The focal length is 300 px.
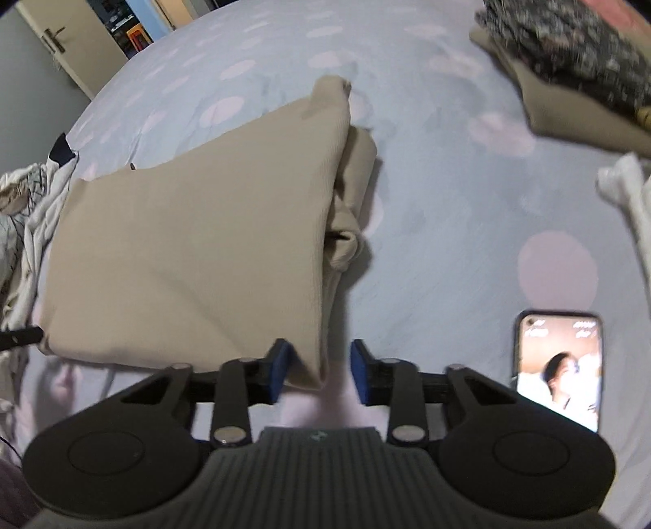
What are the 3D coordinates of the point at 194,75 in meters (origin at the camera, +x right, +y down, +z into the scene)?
(-0.261, -0.406, 0.481)

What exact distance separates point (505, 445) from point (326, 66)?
438mm

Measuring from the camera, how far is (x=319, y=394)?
179mm

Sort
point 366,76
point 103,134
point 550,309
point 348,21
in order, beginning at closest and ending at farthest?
point 550,309 < point 366,76 < point 348,21 < point 103,134

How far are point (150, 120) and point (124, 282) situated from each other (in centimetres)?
37.6

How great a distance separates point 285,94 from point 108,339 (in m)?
0.340

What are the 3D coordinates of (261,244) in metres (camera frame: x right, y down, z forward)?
(-0.038, -0.019, 0.183)

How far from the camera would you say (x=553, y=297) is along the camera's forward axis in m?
0.159

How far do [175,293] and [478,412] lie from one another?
20.6 cm

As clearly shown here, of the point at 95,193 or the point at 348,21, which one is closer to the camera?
the point at 95,193

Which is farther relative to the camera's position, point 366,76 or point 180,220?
point 366,76

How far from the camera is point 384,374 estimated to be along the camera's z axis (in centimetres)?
9.5

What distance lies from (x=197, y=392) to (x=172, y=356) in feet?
0.378

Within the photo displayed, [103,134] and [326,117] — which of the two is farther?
[103,134]

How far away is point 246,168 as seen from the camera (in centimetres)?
24.0

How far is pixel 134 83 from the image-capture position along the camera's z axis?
2.136 ft

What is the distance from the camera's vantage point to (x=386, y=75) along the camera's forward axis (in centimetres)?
30.2

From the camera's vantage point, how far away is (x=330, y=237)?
0.176 metres

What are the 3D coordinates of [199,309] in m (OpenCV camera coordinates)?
(-0.081, 0.023, 0.187)

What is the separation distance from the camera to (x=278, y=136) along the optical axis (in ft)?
0.802

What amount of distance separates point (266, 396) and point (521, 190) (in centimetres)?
23.2

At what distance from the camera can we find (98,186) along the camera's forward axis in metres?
0.323

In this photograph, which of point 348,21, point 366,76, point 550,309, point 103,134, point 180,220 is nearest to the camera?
point 550,309
